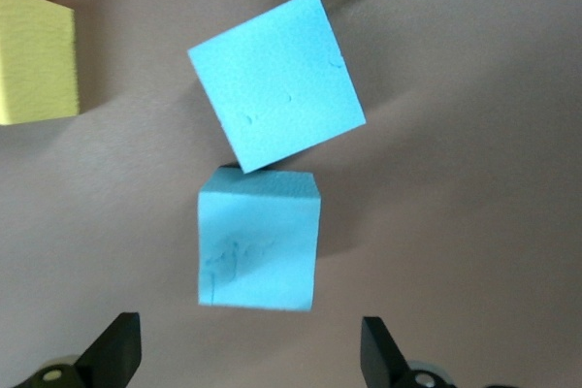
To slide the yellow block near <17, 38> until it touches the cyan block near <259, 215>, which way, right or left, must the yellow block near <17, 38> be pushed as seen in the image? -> right
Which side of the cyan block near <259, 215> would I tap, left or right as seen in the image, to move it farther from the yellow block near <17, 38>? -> left
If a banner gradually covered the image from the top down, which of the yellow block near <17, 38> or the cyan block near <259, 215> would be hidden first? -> the yellow block
